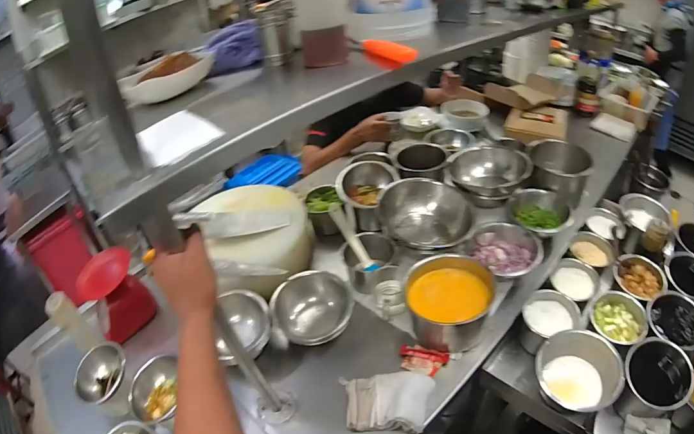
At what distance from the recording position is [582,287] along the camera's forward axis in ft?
2.428

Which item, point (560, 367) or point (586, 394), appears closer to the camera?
point (586, 394)

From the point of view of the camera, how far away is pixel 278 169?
2088mm

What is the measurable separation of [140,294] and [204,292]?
517 millimetres

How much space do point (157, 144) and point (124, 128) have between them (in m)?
0.063

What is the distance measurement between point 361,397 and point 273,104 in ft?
1.702

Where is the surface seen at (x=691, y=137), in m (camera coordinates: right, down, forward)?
(2.340, -0.600, 1.910)

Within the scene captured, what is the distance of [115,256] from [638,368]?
3.678 ft

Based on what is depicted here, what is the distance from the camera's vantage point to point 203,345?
391 mm

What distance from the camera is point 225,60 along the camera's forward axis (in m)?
0.603

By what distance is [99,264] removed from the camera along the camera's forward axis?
78.5 centimetres

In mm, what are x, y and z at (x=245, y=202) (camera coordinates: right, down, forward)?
(-262, -38, 1001)

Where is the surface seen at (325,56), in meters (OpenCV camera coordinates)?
(-0.035, -0.233, 0.545)

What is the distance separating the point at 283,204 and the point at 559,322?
694 millimetres

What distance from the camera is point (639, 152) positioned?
146.6cm

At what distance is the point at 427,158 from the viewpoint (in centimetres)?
108.6

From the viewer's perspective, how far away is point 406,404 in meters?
0.590

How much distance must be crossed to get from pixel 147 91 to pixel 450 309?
2.041ft

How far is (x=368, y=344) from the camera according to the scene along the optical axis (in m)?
0.772
